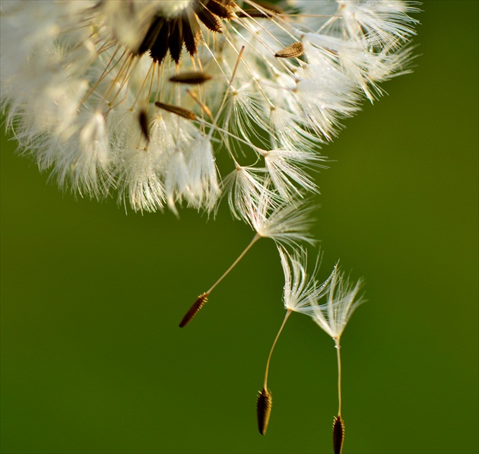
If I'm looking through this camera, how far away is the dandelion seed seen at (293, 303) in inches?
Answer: 2.9
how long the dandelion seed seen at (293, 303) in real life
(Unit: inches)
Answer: 0.6
